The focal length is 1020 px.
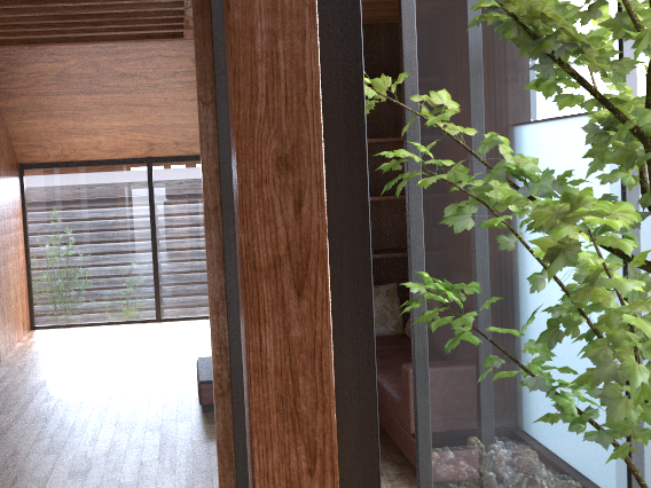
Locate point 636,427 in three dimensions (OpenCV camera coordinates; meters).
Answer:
(0.73, 0.44, 2.45)

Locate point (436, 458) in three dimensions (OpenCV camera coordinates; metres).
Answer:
(0.37, 0.72, 3.40)

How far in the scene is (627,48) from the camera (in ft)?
11.1

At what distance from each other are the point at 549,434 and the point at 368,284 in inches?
94.6

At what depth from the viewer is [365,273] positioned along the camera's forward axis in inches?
48.4

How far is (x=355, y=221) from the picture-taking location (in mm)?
1224

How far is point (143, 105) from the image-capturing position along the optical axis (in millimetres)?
8686

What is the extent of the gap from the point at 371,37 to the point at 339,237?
19.7 feet

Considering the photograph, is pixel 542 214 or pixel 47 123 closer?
pixel 542 214

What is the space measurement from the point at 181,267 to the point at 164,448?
4598mm

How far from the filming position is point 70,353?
26.2 feet

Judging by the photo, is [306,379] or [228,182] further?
[228,182]

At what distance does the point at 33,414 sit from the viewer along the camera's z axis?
590 centimetres

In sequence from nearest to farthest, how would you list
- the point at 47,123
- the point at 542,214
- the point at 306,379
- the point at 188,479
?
1. the point at 306,379
2. the point at 542,214
3. the point at 188,479
4. the point at 47,123

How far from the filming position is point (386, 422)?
16.4 ft

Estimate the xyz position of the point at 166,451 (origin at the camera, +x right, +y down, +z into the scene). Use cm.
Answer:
(-79, 103, 498)

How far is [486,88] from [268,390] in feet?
7.72

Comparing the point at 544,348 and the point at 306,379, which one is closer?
the point at 306,379

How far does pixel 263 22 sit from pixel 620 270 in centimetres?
256

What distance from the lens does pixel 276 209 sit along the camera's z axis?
3.79 feet

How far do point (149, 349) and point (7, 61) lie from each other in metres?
2.55

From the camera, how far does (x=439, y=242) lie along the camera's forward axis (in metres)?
3.36

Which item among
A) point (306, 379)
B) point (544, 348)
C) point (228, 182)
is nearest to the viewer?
point (306, 379)
